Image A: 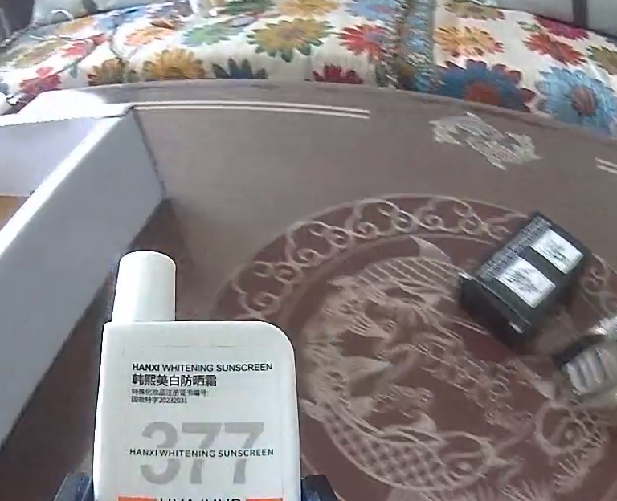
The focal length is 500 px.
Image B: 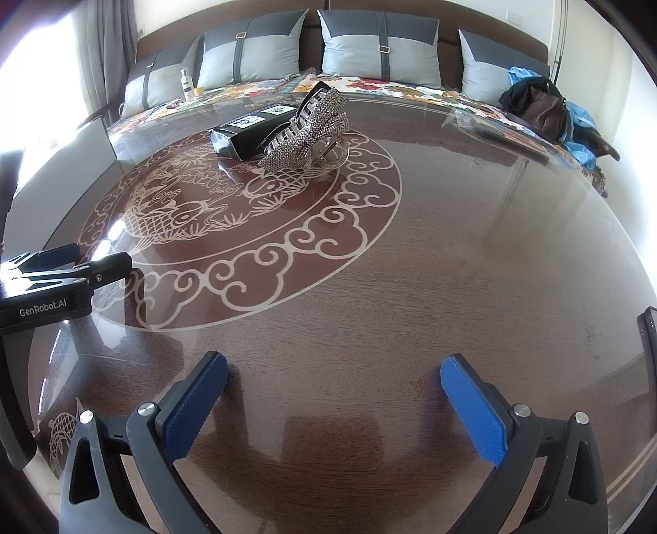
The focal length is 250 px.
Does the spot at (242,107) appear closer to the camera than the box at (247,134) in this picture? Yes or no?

no

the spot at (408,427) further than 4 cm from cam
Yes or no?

yes

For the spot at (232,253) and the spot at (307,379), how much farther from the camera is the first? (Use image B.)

The spot at (232,253) sits deeper in the scene than the spot at (307,379), by 4.3 cm.

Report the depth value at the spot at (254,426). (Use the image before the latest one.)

Measured from the camera, the spot at (254,426) is 11.0 cm away.

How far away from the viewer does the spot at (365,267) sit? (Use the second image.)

The spot at (365,267) sits 14.8 cm from the camera.

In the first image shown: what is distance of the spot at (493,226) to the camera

Relative to the camera, the spot at (493,226) sits at a depth of 39.6 cm.

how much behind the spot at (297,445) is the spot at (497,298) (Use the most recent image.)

Relative to the spot at (297,445), the spot at (497,298) is further back by 4.2 cm.

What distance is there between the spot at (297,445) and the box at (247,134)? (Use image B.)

Measured point to point, the spot at (297,445) and the box at (247,134) are 25.4 cm apart.

